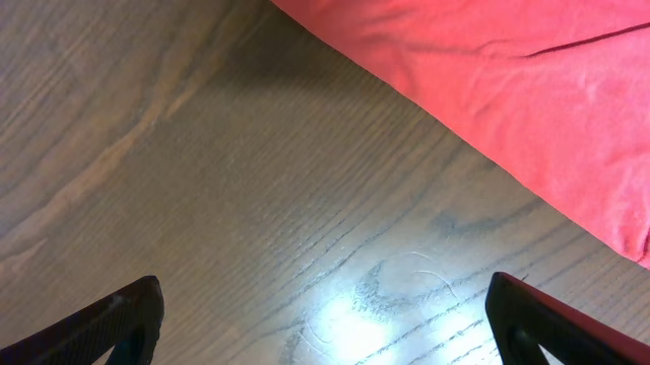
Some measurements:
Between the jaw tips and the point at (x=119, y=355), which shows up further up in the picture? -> the jaw tips
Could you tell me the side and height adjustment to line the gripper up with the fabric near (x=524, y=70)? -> 5.1 inches right, then 1.9 inches up
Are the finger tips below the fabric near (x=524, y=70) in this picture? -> yes
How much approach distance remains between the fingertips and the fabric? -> 5.9 inches
